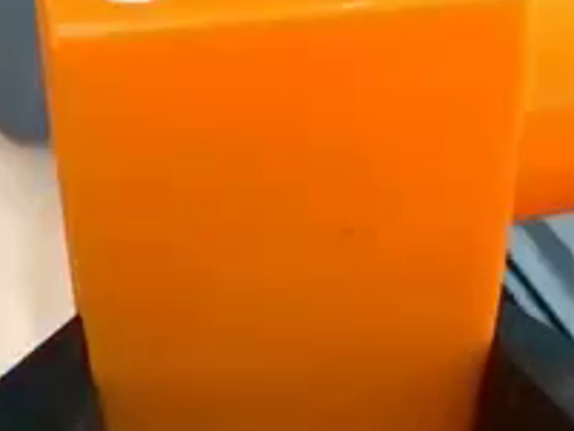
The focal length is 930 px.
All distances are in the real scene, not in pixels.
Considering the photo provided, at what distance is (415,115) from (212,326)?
26 mm

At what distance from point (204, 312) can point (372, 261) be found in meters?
0.016

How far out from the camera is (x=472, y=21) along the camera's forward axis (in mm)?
74

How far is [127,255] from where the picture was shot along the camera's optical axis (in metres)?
0.078

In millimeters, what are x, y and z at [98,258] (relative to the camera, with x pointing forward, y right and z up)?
(78, -16, -4)

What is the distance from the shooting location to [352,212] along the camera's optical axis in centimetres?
8.1

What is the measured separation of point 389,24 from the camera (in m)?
0.073

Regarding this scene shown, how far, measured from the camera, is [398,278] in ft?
0.278

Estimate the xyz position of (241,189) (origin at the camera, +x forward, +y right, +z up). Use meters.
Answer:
(0.077, -0.004, 0.002)

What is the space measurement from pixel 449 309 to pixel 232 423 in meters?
0.023

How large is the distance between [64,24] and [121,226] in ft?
0.058

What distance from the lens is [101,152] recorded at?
73mm

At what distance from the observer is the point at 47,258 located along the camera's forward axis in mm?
347

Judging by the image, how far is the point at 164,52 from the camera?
0.230 ft

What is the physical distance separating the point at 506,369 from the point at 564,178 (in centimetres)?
2.3

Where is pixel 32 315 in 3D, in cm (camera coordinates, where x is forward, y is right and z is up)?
(32.4, -9.1, -3.5)

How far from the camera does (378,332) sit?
0.087 meters
